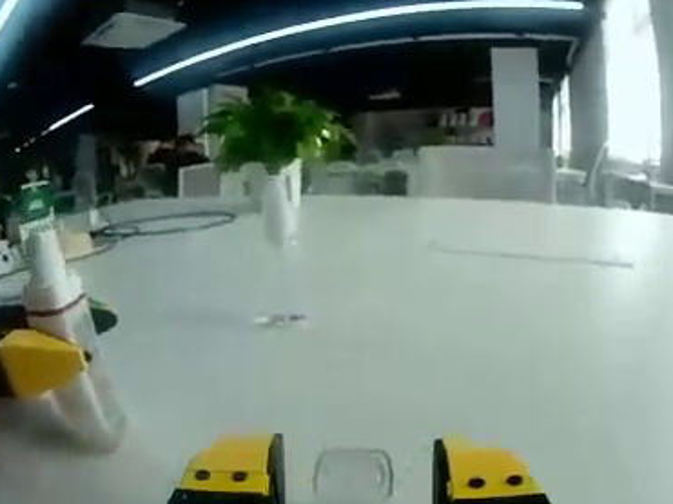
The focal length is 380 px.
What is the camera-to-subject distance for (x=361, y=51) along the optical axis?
464.7 centimetres

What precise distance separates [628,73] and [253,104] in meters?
3.194

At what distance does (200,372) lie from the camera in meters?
0.242

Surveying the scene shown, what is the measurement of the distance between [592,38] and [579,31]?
42.2 centimetres

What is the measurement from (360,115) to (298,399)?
5.295 metres

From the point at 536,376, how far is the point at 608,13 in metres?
4.144

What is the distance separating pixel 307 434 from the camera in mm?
182

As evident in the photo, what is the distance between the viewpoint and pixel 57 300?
0.137m

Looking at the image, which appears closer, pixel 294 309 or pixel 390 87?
pixel 294 309

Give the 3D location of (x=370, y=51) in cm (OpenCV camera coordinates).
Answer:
(41.0, -268.5, 464.9)

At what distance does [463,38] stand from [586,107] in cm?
174.3

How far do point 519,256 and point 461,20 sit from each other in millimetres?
4402

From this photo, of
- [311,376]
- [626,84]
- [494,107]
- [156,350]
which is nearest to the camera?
[311,376]

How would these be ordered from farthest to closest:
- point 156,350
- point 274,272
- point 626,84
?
point 626,84 > point 274,272 > point 156,350

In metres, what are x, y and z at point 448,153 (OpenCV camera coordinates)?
(0.366, -0.328, 1.204)

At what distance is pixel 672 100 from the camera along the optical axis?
1556mm

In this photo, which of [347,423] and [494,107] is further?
[494,107]

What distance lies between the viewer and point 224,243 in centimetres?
62.9

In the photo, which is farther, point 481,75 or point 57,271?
point 481,75

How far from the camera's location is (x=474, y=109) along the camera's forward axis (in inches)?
190.03

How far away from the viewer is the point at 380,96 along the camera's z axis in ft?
16.304

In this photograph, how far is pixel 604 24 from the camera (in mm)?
2653

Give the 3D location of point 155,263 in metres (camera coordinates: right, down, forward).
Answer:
(-0.270, 0.017, 0.528)
